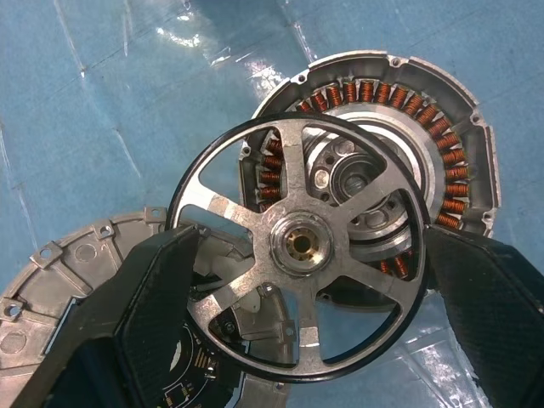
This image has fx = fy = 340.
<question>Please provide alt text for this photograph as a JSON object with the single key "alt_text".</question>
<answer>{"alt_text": "A spoked metal wheel between two black gripper fingers, above disassembled motor parts on a blue surface."}</answer>
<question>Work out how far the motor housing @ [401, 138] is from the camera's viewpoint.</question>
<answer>Measured from the camera, the motor housing @ [401, 138] is 122 mm away.</answer>
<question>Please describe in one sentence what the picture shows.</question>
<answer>The picture shows a spoked metal wheel with a dark rim positioned between two black gripper fingers, with a ring of copper coils in a metal housing and other metal parts lying on a blue surface behind it.</answer>
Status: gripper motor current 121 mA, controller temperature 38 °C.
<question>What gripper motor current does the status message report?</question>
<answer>The reported gripper motor current is 121 mA.</answer>
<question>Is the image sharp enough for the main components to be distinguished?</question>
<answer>Yes, the main components are clear enough to be told apart, although the image is slightly soft.</answer>
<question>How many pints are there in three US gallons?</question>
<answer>There are 24 US pints in three US gallons.</answer>
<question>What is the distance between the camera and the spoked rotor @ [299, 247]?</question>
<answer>Measured from the camera, the spoked rotor @ [299, 247] is 100 mm away.</answer>
